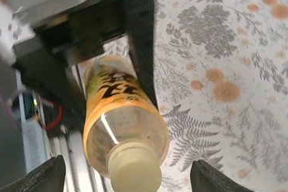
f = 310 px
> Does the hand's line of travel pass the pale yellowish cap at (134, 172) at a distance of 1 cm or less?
no
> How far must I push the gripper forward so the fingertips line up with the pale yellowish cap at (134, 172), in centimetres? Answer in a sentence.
The remaining forward travel before the fingers are even with the pale yellowish cap at (134, 172) is 1.0 cm.
